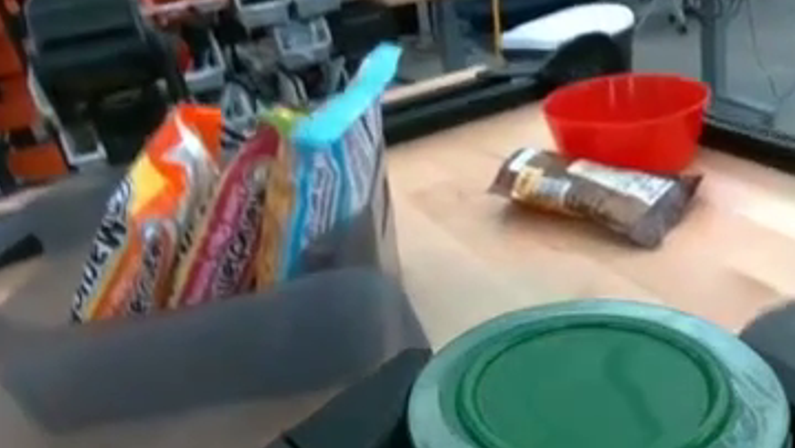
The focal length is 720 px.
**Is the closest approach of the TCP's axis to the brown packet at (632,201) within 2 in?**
no

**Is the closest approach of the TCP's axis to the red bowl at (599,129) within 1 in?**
no

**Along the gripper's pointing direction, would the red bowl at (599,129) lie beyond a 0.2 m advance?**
yes

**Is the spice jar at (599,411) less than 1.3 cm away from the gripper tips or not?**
no

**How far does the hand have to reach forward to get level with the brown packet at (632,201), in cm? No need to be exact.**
32 cm

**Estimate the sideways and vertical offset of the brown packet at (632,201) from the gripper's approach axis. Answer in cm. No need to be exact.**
right by 6 cm, down by 7 cm

